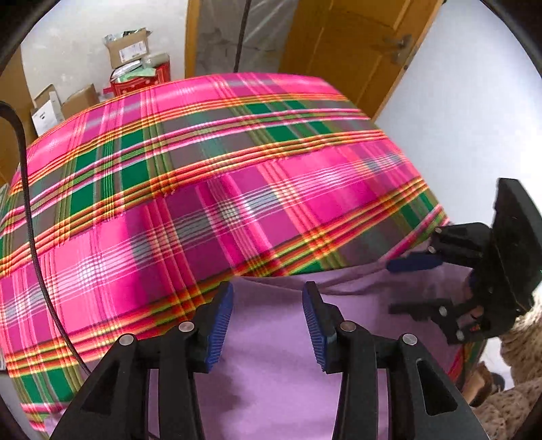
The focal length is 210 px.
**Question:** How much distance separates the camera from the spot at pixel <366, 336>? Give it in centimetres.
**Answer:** 7.0 cm

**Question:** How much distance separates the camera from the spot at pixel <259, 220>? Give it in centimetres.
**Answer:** 20.8 cm

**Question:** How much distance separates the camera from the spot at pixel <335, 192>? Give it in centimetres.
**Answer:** 24.7 cm

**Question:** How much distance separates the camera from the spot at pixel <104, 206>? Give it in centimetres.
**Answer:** 17.7 cm

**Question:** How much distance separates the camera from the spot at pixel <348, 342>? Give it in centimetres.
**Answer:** 7.0 cm

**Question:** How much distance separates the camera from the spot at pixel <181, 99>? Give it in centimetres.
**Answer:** 28.4 cm

